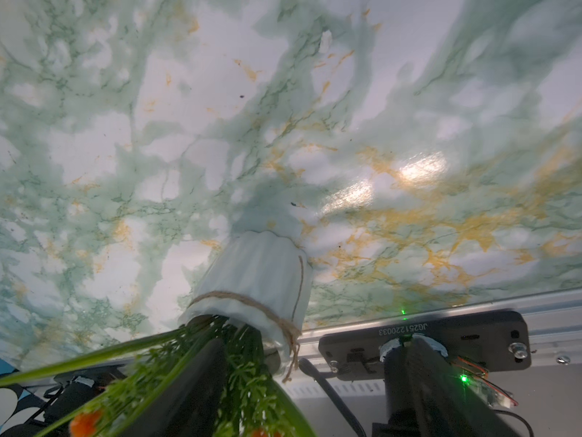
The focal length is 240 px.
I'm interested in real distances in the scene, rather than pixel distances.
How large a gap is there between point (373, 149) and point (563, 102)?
0.104 meters

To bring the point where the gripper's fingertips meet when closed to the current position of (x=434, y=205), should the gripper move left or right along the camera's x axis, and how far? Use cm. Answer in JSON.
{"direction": "right", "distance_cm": 9.7}

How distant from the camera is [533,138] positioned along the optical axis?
0.450 ft

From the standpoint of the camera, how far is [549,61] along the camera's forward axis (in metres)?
0.119

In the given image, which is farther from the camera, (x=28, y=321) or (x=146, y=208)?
(x=28, y=321)

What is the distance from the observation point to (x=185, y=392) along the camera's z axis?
0.254 feet

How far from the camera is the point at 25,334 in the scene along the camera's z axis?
42.7 centimetres

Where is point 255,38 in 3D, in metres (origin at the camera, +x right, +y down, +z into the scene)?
(-0.021, -0.101, 0.147)

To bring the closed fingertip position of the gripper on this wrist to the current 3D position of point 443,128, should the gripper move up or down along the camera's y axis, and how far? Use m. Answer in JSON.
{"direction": "up", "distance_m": 0.102}

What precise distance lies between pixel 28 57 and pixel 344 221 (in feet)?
0.843

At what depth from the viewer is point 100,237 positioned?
26.9 centimetres

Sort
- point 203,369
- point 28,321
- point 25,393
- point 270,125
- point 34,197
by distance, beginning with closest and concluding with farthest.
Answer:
point 203,369 < point 270,125 < point 34,197 < point 28,321 < point 25,393

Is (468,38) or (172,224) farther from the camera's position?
(172,224)

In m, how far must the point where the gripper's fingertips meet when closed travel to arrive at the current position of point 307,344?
0.198

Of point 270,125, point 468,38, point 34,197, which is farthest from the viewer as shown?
point 34,197

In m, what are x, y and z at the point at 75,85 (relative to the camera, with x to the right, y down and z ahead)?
(-0.158, -0.092, 0.190)

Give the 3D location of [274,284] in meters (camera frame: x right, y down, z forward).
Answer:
(-0.010, 0.044, 0.178)

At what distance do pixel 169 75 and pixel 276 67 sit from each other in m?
0.076

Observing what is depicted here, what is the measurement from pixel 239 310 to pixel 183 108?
0.449 ft

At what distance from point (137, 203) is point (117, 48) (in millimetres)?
116

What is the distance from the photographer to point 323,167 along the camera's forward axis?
0.579 feet

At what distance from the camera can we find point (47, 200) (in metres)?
0.260

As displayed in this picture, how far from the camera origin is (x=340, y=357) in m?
0.260

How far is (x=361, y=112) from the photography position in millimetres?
153

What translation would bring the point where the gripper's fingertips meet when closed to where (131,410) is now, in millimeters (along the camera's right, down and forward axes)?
(-77, 29, 18)

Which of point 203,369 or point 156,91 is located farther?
point 156,91

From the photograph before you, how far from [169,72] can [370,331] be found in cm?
26.9
